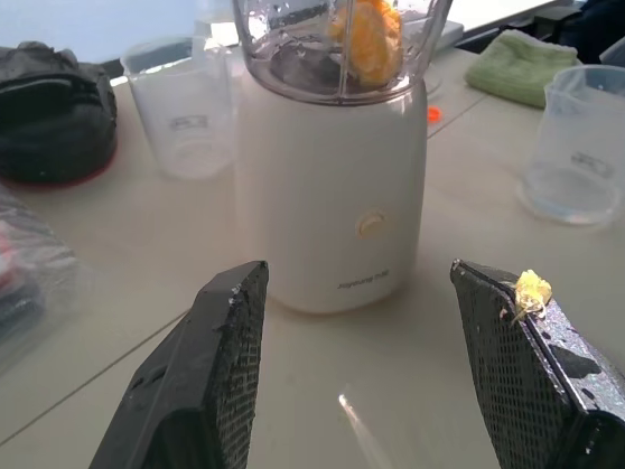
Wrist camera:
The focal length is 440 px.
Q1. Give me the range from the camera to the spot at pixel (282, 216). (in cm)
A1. 27.2 centimetres

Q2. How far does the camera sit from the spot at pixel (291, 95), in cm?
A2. 24.0 centimetres

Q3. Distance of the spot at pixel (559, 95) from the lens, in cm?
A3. 35.6 centimetres

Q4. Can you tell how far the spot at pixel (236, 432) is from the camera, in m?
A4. 0.070 metres

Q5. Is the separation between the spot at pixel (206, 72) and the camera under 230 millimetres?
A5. no

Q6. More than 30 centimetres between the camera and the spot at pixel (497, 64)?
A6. yes

